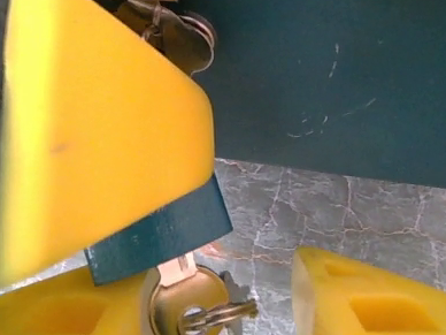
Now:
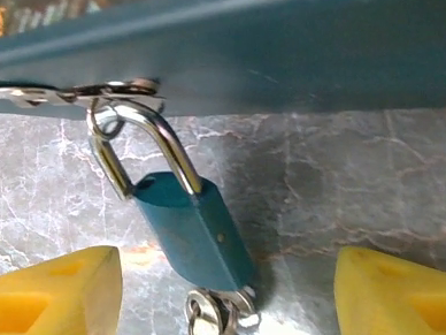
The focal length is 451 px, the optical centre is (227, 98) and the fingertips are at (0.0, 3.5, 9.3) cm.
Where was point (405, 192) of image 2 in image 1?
[345, 241]
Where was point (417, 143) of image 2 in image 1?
[362, 216]
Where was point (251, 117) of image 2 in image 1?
[256, 161]
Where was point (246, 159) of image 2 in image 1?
[243, 187]
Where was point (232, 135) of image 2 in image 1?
[237, 167]
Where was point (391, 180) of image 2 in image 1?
[340, 232]
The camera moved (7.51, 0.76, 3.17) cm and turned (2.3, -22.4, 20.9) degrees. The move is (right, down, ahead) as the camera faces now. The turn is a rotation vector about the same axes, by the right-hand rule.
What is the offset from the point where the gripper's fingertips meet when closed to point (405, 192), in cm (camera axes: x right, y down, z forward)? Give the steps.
Same point in image 1: (345, 241)
Lens distortion: small
With the camera's turn undone = (345, 241) rotated by (-2.3, 22.4, -20.9) degrees = (631, 196)
Parallax in x = 631 − 405 = 226 px
Pixels from centre = 631 − 227 = 404 px
Depth = (focal length × move right − pixels from centre × move ahead) / parallax = (451 × 7.51 − 404 × 3.17) / 226 = (3387.01 − 1280.68) / 226 = 2106.33 / 226 = 9.3 cm
Right of the camera = (x − centre x) × depth / focal length = (405 − 227) × 9.3 / 451 = 3.7 cm
Down from the camera = (y − centre y) × depth / focal length = (192 − 98) × 9.3 / 451 = 1.9 cm
Offset = (right, down, depth) − fingertips = (3.7, 1.9, 9.3) − (0.0, 3.5, 9.3) = (3.7, -1.6, 0.0) cm
Would the fingertips close on that exact spot? maybe
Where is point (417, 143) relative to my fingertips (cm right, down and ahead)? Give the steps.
Same point in image 1: (362, 216)
Lens distortion: small
With the camera's turn undone = (362, 216) rotated by (-2.3, 22.4, -20.9) degrees = (643, 159)
Parallax in x = 643 − 417 = 226 px
Pixels from centre = 643 − 227 = 416 px
Depth = (focal length × move right − pixels from centre × move ahead) / parallax = (451 × 7.51 − 416 × 3.17) / 226 = (3387.01 − 1318.72) / 226 = 2068.29 / 226 = 9.2 cm
Right of the camera = (x − centre x) × depth / focal length = (417 − 227) × 9.2 / 451 = 3.9 cm
Down from the camera = (y − centre y) × depth / focal length = (143 − 98) × 9.2 / 451 = 0.9 cm
Offset = (right, down, depth) − fingertips = (3.9, 0.9, 9.2) − (0.0, 3.5, 9.3) = (3.9, -2.6, -0.1) cm
Would the fingertips close on that exact spot? no
